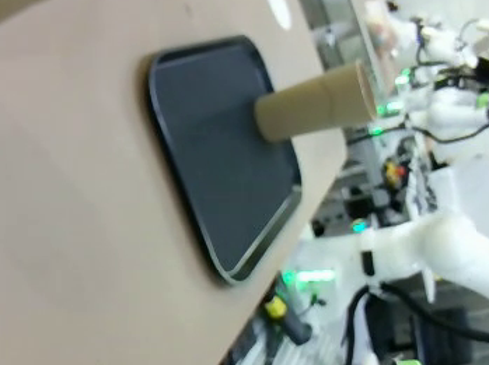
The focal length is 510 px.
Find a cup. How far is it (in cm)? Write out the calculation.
Pixel: (336, 98)
Endpoints: (308, 80), (320, 131)
Span in the image = sqrt((320 - 308)^2 + (131 - 80)^2) = 52 px
Actual span: about 7.0 cm
Depth = focal length * actual span / span in the image = 510 * 7.0 / 52 = 68.7 cm
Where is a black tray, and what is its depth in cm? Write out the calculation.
Pixel: (237, 181)
Endpoints: (192, 46), (264, 253)
Span in the image = sqrt((264 - 192)^2 + (253 - 46)^2) = 219 px
Actual span: about 26.2 cm
Depth = focal length * actual span / span in the image = 510 * 26.2 / 219 = 61.0 cm
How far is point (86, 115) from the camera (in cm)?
40.4
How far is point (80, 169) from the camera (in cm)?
38.7
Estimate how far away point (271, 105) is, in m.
0.69
